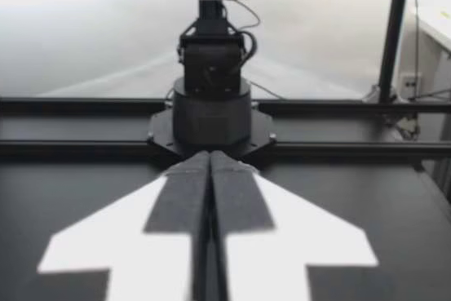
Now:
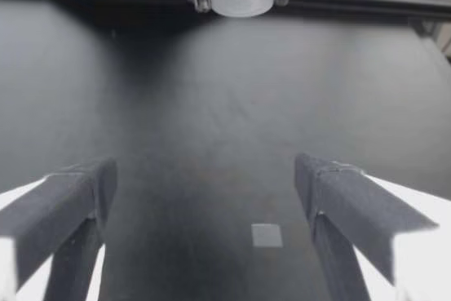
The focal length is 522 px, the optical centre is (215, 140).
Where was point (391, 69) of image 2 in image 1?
[397, 198]
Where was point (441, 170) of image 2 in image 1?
[433, 267]
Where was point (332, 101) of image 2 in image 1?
[354, 223]
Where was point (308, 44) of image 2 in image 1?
[335, 183]
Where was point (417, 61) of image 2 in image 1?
[416, 191]
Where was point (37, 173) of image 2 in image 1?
hidden
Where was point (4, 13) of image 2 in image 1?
[122, 175]
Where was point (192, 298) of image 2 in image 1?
out of view
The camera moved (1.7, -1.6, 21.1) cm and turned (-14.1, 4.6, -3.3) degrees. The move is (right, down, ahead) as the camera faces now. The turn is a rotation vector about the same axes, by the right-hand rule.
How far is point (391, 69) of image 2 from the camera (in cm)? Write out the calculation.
Match in image 1: (397, 198)
Lens distortion: small
Corrected for the turn = (397, 198) rotated by (14.1, -4.6, 3.3) degrees = (351, 78)
Shift in x = 351 − 391 = -40 px
Pixels from centre = 351 − 215 = 136 px
Depth = (focal length × move right − pixels from centre × move ahead) ÷ shift = (522 × 1.7 − 136 × 21.1) ÷ (-40) = (887.4 − 2869.6) ÷ (-40) = -1982.2 ÷ (-40) = 49.6 cm
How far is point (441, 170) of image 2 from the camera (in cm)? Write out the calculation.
Match in image 1: (433, 267)
Lens distortion: small
Corrected for the turn = (433, 267) rotated by (14.1, -4.6, 3.3) degrees = (376, 145)
Shift in x = 376 − 441 = -65 px
Pixels from centre = 376 − 215 = 161 px
Depth = (focal length × move right − pixels from centre × move ahead) ÷ shift = (522 × 1.7 − 161 × 21.1) ÷ (-65) = (887.4 − 3397.1) ÷ (-65) = -2509.7 ÷ (-65) = 38.6 cm
